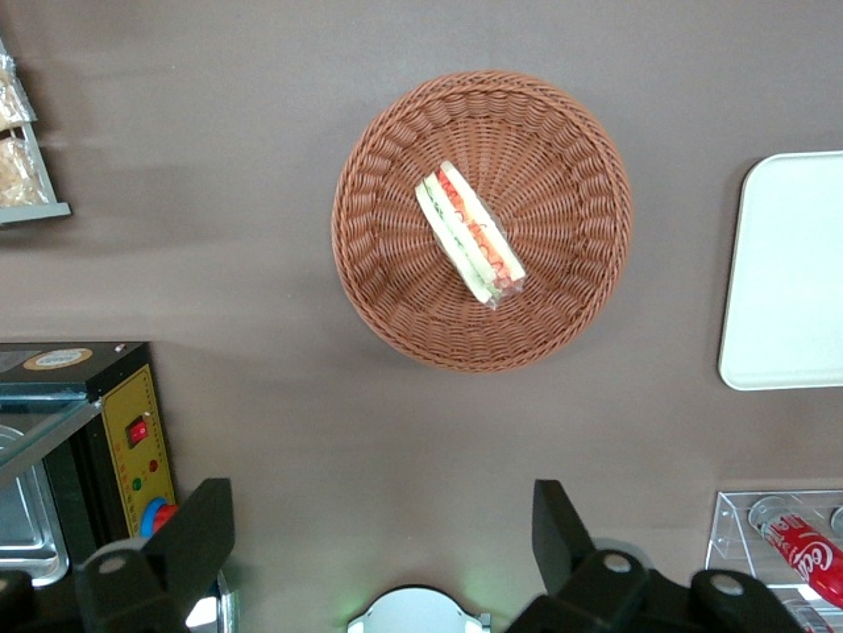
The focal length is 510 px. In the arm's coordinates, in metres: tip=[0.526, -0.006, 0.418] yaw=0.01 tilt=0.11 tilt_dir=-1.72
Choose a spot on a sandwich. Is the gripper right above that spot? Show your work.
Sandwich: pixel (470, 238)
Spot straight below the gripper: (417, 270)
Error right in the image ≈ 0.050 m
Error up in the image ≈ 0.044 m
Image right, in the arm's axes = (cos(yaw), sin(yaw)) = (cos(0.01), sin(0.01)) = (1.000, 0.010)
Image up, in the arm's axes = (-sin(yaw), cos(yaw)) = (-0.010, 1.000)
Move = error right × image right + error up × image up = 0.050 × (1.000, 0.010) + 0.044 × (-0.010, 1.000) = (0.050, 0.044) m
New position = tip + move = (0.526, -0.006) + (0.050, 0.044) = (0.576, 0.038) m
Length of the move = √(0.050² + 0.044²) = 0.067 m
Lined up (within 0.02 m)? 0.067 ≥ 0.02, so no
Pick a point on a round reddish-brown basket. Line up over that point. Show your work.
Round reddish-brown basket: pixel (382, 172)
Spot straight below the gripper: (417, 270)
Error right in the image ≈ -0.034 m
Error up in the image ≈ 0.103 m
Image right, in the arm's axes = (cos(yaw), sin(yaw)) = (cos(0.01), sin(0.01)) = (1.000, 0.010)
Image up, in the arm's axes = (-sin(yaw), cos(yaw)) = (-0.010, 1.000)
Move = error right × image right + error up × image up = -0.034 × (1.000, 0.010) + 0.103 × (-0.010, 1.000) = (-0.035, 0.103) m
New position = tip + move = (0.526, -0.006) + (-0.035, 0.103) = (0.491, 0.097) m
Length of the move = √((-0.035)² + 0.103²) = 0.109 m
Lined up already (within 0.02 m)? 0.109 ≥ 0.02, so no
